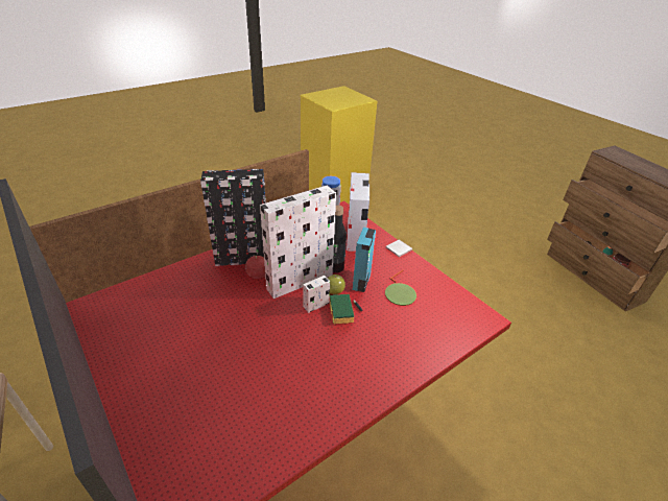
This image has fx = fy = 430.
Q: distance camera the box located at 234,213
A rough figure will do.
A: It's 1.3 m away.
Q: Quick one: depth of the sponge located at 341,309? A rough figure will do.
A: 1.2 m, roughly.
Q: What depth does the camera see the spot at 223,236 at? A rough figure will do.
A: I'd estimate 1.3 m.
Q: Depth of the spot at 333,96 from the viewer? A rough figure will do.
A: The depth is 2.8 m.
